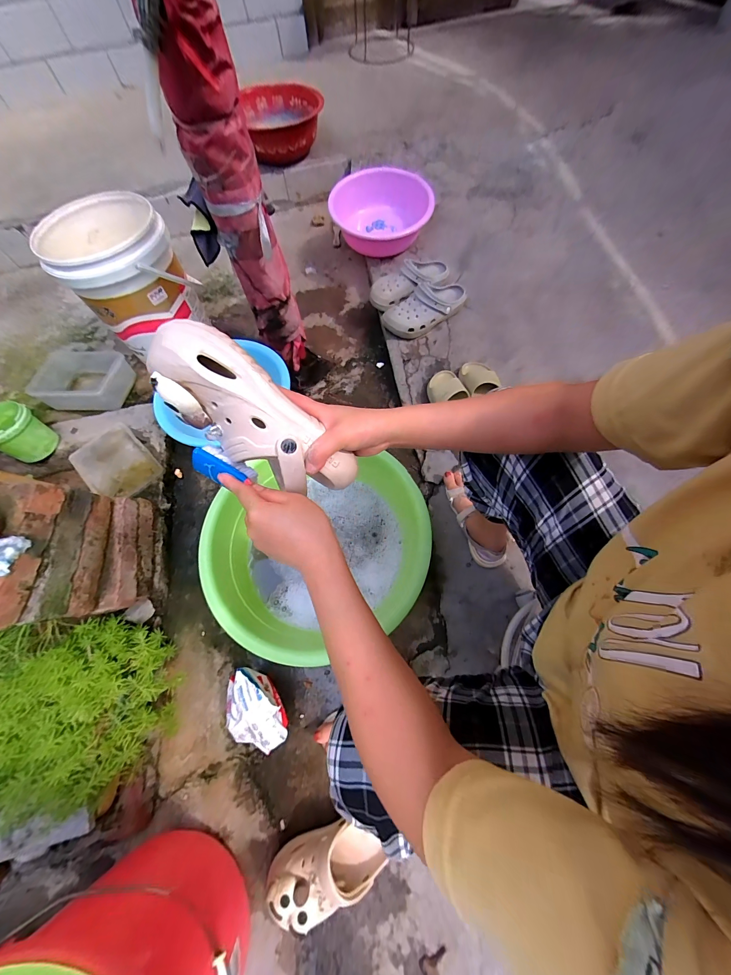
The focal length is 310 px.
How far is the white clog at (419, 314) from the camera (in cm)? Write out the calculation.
Edges: (388, 331), (458, 284)
Actual size ≈ 28.3 cm
Size in the image = √((458 − 388)² + (331 − 284)²) = 84 px
Distance from the camera = focal length × actual size ÷ size in the image = 310 × 28.3 ÷ 84 = 104.4 cm
